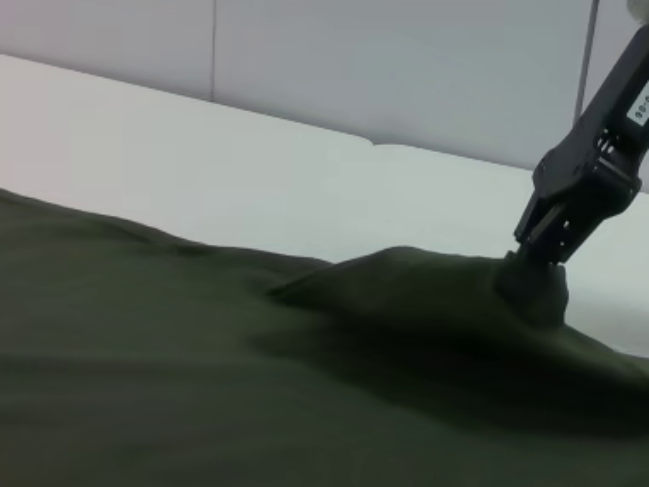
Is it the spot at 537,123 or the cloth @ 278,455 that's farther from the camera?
Looks like the spot at 537,123.
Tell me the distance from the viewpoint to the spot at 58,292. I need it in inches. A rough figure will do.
About 24 in.
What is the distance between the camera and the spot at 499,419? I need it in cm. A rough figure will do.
50 cm.
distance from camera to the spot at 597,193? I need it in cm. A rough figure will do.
The camera is 48 cm from the spot at 597,193.
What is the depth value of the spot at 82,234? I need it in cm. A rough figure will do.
68 cm from the camera.
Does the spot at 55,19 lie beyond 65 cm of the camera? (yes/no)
yes
